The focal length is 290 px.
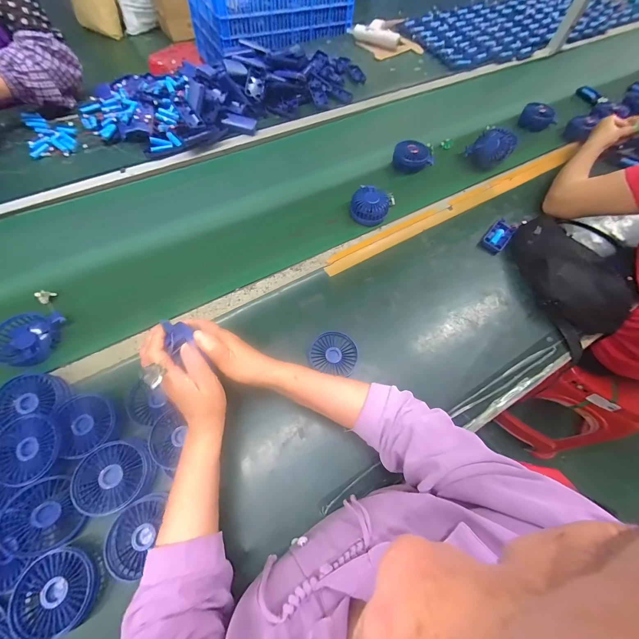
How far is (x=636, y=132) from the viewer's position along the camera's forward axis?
0.654 metres

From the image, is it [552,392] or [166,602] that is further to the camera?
[552,392]

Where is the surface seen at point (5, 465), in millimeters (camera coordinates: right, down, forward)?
(-415, 193, 379)

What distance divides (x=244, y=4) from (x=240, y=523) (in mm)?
1516

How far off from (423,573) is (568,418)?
3.332 feet

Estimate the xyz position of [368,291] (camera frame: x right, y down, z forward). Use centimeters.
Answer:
(9.9, -5.6, 58.3)

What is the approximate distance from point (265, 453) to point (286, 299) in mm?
274

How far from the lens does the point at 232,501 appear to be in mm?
406

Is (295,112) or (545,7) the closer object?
(295,112)

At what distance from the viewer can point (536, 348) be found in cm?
55.0

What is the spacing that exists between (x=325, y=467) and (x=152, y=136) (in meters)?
0.814

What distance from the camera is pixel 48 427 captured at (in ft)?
1.333

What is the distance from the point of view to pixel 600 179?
583 mm

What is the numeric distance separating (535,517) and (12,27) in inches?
48.37

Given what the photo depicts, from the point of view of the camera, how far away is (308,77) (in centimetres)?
80.5

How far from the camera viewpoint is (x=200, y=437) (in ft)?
1.182

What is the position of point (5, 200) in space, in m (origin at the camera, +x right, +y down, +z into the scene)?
(-0.693, -0.263, 0.633)

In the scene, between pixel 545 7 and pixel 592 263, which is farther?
pixel 545 7

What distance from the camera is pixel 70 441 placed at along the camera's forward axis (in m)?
0.406

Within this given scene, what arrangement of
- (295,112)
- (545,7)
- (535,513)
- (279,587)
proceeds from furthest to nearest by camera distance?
(545,7) > (295,112) > (279,587) > (535,513)

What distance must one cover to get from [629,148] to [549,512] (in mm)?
968

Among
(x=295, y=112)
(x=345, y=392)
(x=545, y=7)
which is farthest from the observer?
(x=545, y=7)

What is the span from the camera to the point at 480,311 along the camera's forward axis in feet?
1.900
